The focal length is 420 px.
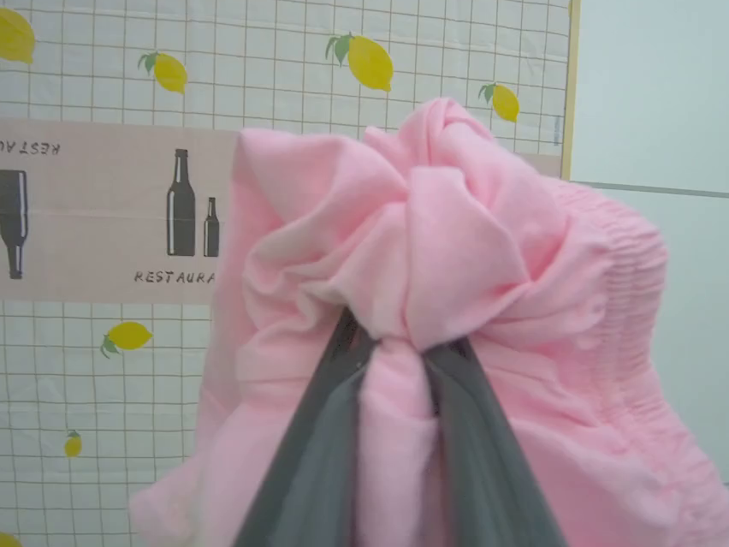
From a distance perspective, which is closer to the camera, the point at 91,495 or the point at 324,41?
the point at 324,41

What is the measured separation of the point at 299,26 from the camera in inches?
20.58

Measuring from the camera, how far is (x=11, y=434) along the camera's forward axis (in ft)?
1.835

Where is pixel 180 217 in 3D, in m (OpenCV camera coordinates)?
(-0.236, -0.073, 0.544)

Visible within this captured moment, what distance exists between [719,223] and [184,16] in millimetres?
808

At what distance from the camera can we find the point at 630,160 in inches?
22.79

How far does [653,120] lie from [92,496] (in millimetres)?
963

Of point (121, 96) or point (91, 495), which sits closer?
point (121, 96)

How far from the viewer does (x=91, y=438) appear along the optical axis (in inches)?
22.72

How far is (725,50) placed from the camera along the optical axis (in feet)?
1.897

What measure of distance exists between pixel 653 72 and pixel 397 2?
1.251 feet

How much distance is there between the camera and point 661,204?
1.928 feet

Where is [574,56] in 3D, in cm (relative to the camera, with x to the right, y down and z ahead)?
(29.0, -30.1, 55.4)

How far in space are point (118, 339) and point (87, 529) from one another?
28.4 centimetres

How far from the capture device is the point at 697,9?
567 millimetres

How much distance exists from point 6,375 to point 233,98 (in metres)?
0.461

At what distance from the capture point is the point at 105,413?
0.573 meters

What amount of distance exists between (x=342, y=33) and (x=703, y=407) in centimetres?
78.9

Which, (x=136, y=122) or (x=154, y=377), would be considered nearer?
(x=136, y=122)

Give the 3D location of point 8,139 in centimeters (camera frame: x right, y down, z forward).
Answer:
(-43.2, -16.3, 50.3)

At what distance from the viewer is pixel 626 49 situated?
561 millimetres
